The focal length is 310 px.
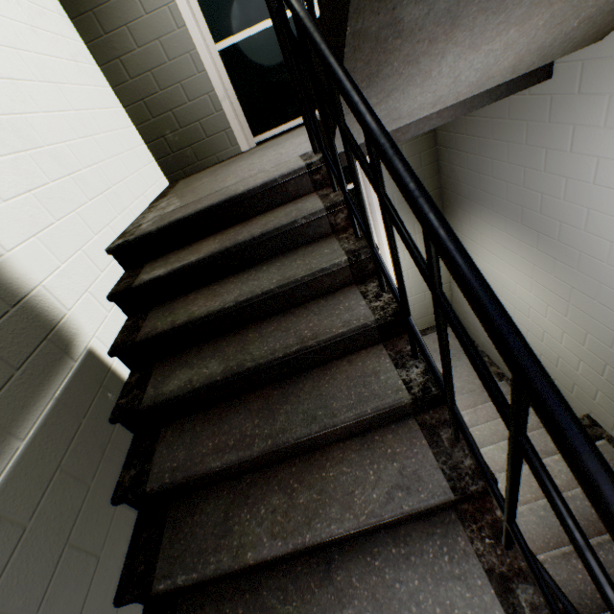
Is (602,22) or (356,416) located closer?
(356,416)

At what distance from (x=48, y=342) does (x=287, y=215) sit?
1285mm

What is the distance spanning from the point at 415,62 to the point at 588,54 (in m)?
1.37

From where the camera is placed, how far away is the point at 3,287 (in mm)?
1225

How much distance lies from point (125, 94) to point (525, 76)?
3.31m

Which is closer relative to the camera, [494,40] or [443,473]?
[443,473]

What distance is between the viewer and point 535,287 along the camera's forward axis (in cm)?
284

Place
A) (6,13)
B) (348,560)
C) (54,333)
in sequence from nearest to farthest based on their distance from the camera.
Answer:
(348,560)
(54,333)
(6,13)

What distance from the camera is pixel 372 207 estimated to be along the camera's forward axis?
13.0 ft

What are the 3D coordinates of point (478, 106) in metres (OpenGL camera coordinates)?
(1.10, 1.29, -1.97)

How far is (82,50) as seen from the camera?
2.61 m

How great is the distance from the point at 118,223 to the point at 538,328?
381cm

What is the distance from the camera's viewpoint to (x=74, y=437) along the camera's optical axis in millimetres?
1273

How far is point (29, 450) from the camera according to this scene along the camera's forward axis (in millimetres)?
1097

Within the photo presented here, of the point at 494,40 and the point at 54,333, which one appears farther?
the point at 54,333

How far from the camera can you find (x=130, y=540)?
1.34 metres

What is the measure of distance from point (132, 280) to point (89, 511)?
1155mm

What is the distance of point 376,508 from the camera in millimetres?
1112

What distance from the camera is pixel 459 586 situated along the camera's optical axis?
3.33ft

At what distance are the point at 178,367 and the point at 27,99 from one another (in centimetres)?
178

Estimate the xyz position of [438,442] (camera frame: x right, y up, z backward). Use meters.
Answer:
(0.52, -0.54, -1.21)

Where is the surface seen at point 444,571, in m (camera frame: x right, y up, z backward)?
(0.47, -0.91, -1.05)

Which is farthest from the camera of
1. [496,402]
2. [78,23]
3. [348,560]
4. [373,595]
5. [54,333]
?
[78,23]
